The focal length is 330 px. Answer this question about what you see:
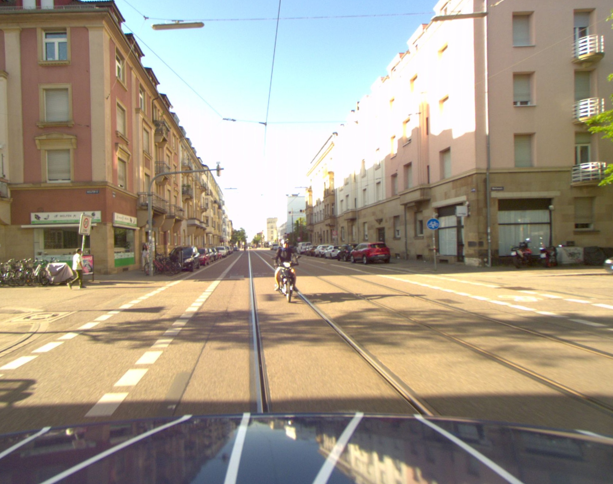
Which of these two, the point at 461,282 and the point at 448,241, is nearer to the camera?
the point at 461,282

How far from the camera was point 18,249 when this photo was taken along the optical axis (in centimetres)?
1547

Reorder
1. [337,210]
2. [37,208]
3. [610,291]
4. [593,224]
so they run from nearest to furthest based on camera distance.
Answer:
[610,291] → [37,208] → [593,224] → [337,210]

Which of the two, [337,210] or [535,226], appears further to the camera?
[337,210]

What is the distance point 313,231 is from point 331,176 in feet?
61.5

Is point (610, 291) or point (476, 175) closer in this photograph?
point (610, 291)

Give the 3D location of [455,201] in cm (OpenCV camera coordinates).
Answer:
(855, -239, 2180)

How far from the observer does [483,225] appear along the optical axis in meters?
20.0

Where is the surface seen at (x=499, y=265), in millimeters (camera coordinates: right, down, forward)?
(10021, 1289, 20053)

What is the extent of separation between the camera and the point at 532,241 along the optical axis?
20.8 metres

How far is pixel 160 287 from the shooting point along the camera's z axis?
1315 cm

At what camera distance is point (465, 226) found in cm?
2096

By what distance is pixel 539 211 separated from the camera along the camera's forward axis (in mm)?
20727

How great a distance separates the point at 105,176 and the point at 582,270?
23831 mm

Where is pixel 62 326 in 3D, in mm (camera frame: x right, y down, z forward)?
(-5377, 1863, 6473)

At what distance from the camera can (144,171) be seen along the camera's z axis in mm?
22117

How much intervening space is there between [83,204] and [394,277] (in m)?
16.2

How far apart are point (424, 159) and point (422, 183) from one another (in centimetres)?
155

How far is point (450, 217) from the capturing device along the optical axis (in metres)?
22.9

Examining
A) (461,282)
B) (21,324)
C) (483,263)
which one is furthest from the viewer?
(483,263)

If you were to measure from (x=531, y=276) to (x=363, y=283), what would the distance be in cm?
767

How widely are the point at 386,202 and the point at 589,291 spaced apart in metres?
20.8

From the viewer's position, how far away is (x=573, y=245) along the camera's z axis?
20246mm
